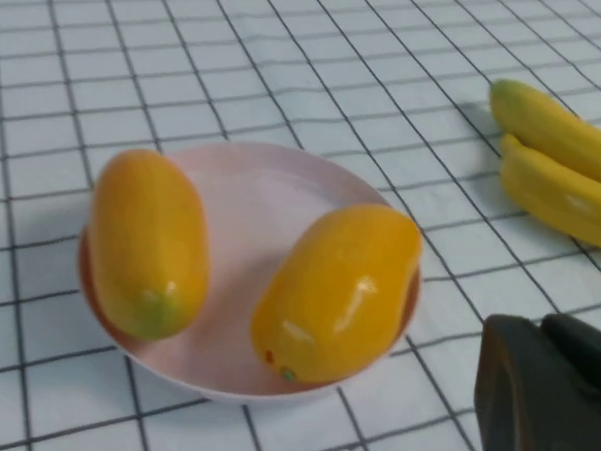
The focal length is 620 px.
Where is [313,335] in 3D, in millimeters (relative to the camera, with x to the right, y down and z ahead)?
(6, 50, 280)

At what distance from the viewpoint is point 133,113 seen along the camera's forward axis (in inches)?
18.36

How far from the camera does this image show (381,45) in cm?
56.2

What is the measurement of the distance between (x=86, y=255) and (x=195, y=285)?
3.11 inches

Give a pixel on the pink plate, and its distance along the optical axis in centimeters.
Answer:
[258, 192], 40.9 centimeters

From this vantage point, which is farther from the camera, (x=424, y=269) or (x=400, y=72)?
(x=400, y=72)

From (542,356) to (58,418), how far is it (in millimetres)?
258

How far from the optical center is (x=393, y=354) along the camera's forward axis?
13.01 inches

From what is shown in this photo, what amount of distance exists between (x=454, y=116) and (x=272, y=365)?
288 mm

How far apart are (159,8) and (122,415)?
40.9cm

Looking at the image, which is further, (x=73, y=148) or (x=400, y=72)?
(x=400, y=72)

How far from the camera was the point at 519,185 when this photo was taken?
1.350 ft

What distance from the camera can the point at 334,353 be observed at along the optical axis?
0.281 m

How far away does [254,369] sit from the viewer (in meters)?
0.313

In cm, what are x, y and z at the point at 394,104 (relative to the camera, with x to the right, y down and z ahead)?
(7.5, -9.6, 49.9)

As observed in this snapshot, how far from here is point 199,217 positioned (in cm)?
32.1

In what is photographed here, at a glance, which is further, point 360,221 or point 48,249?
point 48,249

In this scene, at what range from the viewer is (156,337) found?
29.7 cm
